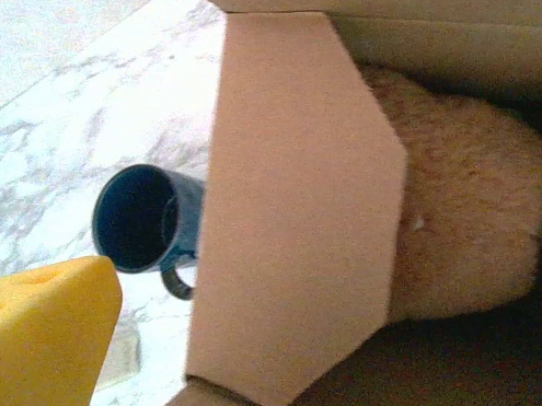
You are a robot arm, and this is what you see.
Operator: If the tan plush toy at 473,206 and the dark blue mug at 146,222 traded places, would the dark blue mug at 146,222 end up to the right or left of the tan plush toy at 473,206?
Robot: Right.
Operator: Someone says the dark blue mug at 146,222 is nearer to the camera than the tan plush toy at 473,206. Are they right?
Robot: No.
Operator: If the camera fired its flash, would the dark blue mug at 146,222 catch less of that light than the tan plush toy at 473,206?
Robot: Yes.
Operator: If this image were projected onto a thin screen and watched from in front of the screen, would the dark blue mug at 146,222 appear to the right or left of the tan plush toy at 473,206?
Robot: Left.
